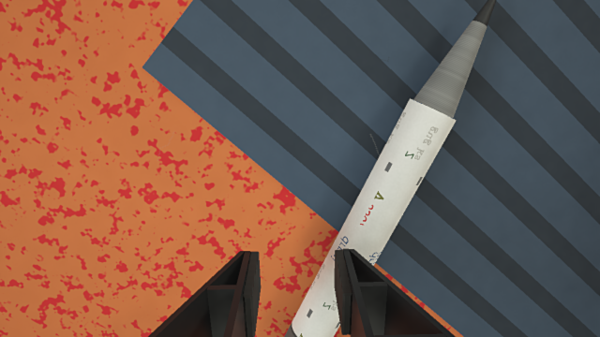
What is the Euclidean distance between the spot at pixel x=73, y=262 and the marker at pixel x=395, y=176? Tell me briefly.
Roughly 4.6 in.
How far from the camera would you say the spot at pixel x=435, y=168 is? Tell me briefly.
Roughly 5.2 in.
Depth of the marker at pixel x=395, y=176 from the viewer? Tell me briefly.
Close to 4.6 in.
